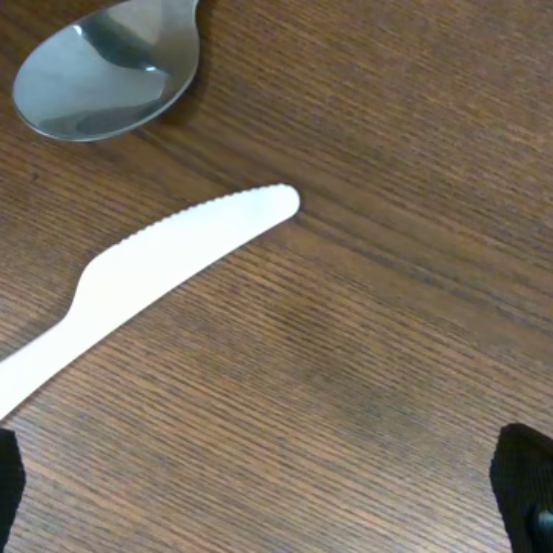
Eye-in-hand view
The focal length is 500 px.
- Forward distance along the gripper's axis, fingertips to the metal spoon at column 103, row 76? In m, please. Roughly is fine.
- 0.09 m
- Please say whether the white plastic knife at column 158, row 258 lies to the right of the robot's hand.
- No
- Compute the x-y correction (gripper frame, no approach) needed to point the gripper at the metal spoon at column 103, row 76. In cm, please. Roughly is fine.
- 5 cm to the left, then 6 cm up
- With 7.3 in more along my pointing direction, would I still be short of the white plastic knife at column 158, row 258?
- No
